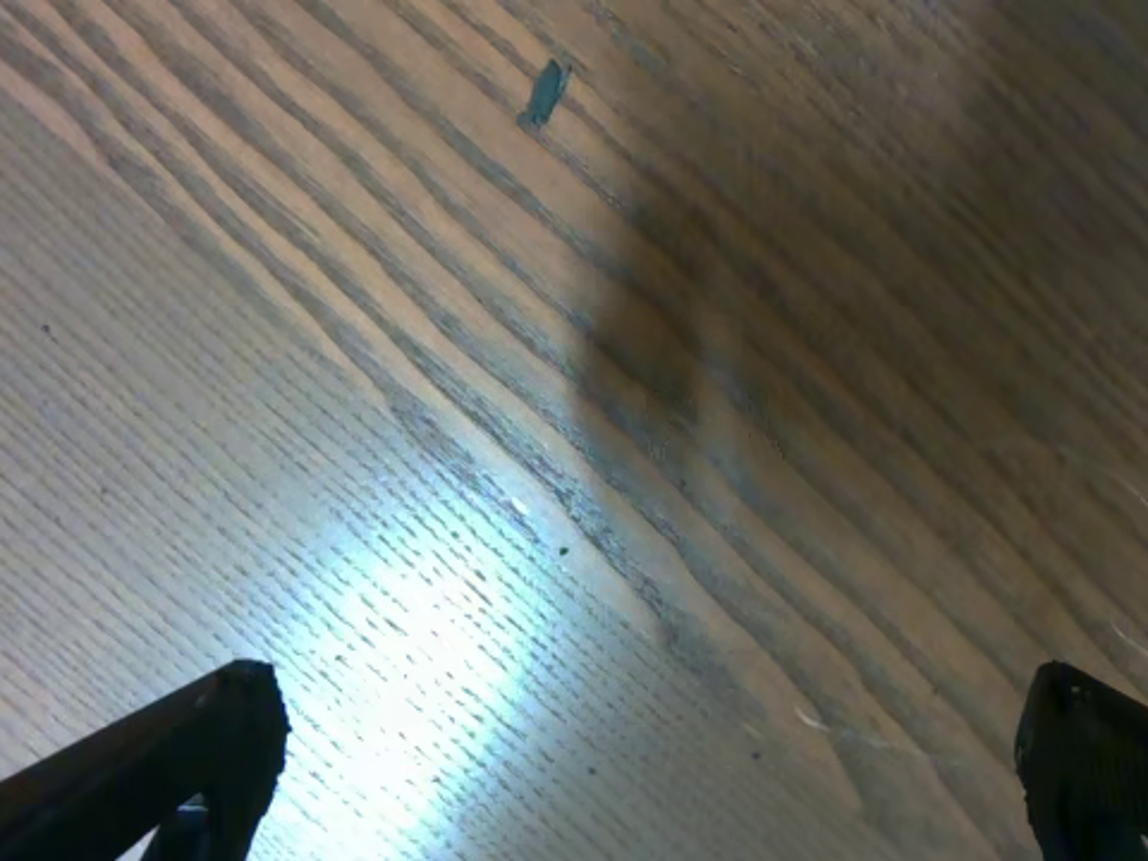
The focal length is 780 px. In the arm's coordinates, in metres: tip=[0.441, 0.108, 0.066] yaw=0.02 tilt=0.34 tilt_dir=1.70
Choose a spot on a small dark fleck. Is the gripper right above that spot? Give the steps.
Small dark fleck: pixel (553, 75)
Where the gripper would land: (645, 539)
Offset right in the image ≈ -0.020 m
Offset up in the image ≈ 0.100 m
Image right, in the arm's axes = (cos(yaw), sin(yaw)) = (cos(0.02), sin(0.02)) = (1.000, 0.020)
Image up, in the arm's axes = (-sin(yaw), cos(yaw)) = (-0.020, 1.000)
Move = offset right · image right + offset up · image up = -0.020 · (1.000, 0.020) + 0.100 · (-0.020, 1.000) = (-0.022, 0.100) m
Target = tip + move = (0.441, 0.108) + (-0.022, 0.100) = (0.419, 0.208) m
Distance to move = √((-0.022)² + 0.100²) = 0.102 m
Lined up (within 0.02 m)? 0.102 ≥ 0.02, so no
